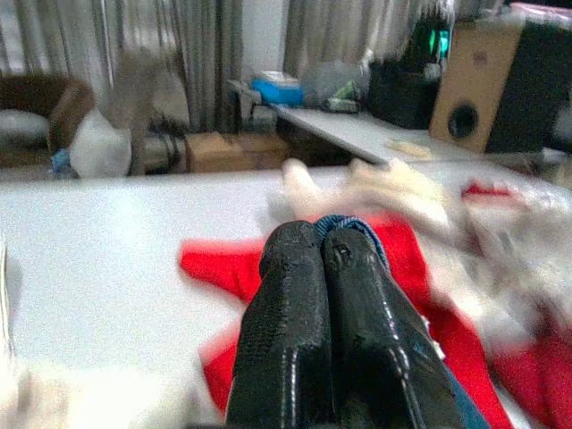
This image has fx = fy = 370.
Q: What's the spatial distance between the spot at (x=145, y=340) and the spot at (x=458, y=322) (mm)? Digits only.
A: 269
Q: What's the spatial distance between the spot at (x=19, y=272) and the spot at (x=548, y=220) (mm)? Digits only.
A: 566
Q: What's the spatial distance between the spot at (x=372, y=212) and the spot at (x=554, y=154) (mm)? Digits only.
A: 957
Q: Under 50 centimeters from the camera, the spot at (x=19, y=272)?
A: Yes.
